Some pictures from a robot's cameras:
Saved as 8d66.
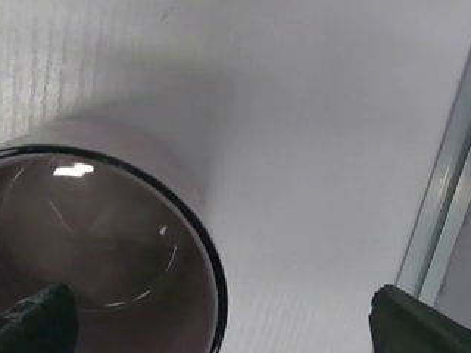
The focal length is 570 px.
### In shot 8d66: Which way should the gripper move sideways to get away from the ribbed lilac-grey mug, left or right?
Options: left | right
right

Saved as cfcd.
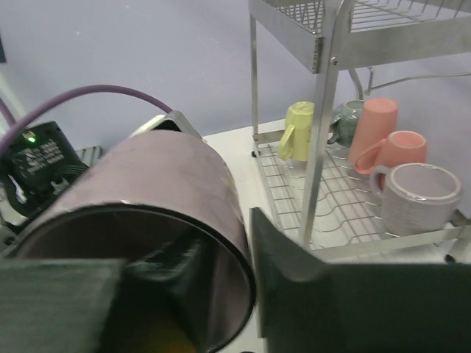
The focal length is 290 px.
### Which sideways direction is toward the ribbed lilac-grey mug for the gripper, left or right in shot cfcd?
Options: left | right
right

